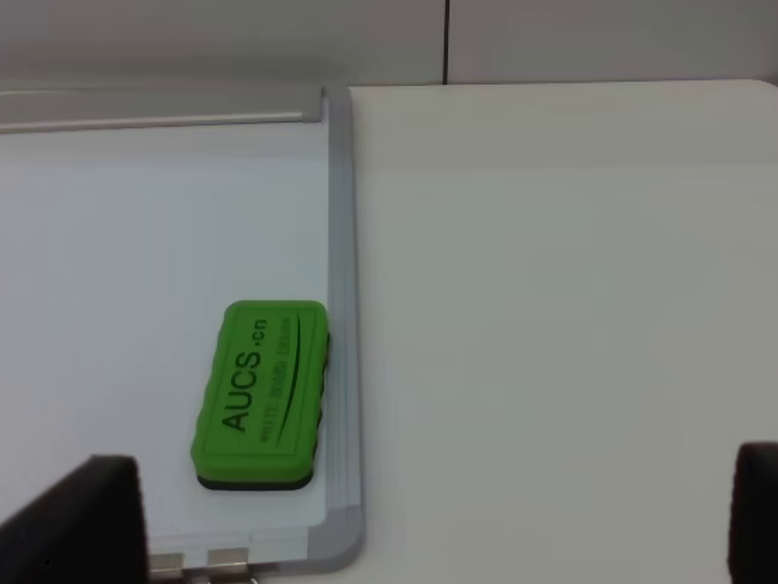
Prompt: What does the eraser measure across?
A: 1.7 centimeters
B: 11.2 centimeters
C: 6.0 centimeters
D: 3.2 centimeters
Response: C

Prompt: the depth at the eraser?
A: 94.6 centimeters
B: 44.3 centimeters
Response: B

